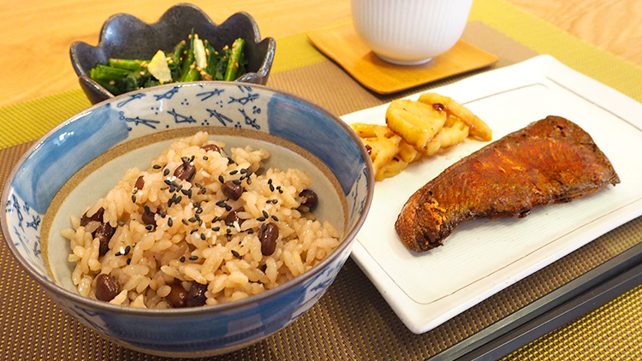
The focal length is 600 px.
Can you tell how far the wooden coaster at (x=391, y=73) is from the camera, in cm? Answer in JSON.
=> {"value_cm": 37.4}
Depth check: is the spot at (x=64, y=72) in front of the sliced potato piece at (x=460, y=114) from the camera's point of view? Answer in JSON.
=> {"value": false}
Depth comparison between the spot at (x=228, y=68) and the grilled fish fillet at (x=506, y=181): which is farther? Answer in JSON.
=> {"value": "spot at (x=228, y=68)"}
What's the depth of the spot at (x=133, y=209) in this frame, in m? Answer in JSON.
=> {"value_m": 0.218}
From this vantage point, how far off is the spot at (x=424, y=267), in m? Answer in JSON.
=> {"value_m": 0.249}
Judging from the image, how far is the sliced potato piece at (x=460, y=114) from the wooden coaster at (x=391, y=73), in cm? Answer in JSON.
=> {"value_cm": 7.9}
